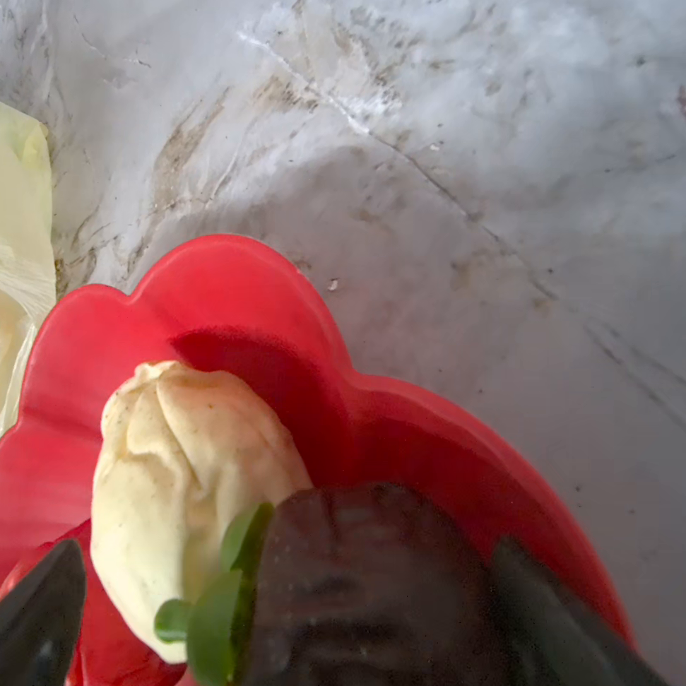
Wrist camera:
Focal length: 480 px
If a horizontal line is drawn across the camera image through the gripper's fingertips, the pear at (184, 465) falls above it.
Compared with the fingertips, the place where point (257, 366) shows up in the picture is higher.
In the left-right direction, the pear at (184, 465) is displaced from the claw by 2.8 centimetres to the left.
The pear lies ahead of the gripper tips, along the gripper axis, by 2.9 centimetres.
